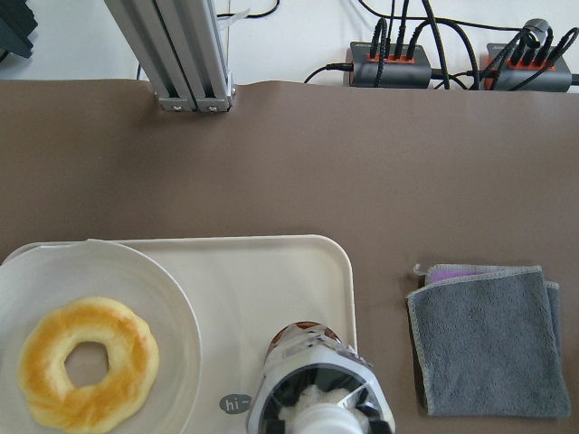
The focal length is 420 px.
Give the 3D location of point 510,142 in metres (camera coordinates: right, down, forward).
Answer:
(0.216, -0.072, 0.411)

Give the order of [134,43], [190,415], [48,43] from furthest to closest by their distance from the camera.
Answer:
[48,43]
[190,415]
[134,43]

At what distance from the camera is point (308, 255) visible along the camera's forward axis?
380 mm

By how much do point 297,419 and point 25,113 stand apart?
0.39m

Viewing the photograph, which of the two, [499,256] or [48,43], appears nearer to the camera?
[499,256]

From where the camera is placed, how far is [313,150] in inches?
15.80

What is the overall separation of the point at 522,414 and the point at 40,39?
2.194ft

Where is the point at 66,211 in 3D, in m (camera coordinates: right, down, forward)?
(-0.204, -0.004, 0.381)

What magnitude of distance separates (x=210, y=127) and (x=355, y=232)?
0.17 m

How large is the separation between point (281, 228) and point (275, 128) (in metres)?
0.10

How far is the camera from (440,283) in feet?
1.21

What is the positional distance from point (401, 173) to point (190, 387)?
268mm

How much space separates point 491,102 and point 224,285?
1.039ft

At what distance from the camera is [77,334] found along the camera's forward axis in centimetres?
32.8

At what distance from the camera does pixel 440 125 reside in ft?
1.35

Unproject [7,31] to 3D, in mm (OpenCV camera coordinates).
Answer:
(-322, -211, 473)

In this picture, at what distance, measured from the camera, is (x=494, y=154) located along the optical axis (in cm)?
40.8

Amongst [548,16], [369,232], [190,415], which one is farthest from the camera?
[548,16]

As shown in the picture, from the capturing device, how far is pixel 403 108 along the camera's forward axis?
414 millimetres

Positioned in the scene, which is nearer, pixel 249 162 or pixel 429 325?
pixel 429 325

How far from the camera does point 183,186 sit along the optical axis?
0.39 m

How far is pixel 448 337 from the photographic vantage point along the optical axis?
365mm

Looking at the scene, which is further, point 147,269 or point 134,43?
point 147,269
